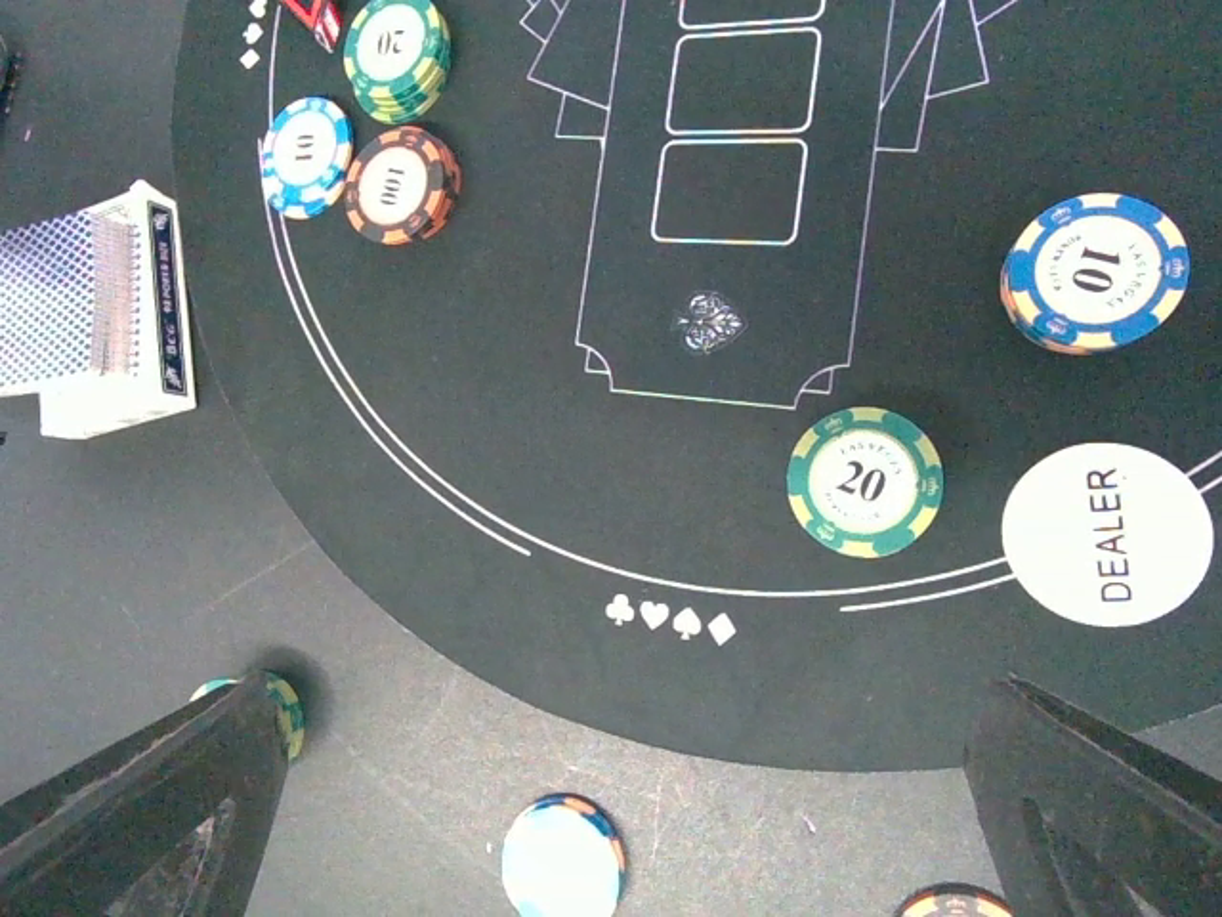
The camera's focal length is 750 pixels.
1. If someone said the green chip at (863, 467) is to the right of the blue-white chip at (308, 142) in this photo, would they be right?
Yes.
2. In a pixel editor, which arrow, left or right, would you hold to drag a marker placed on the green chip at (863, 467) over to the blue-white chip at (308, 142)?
Left.
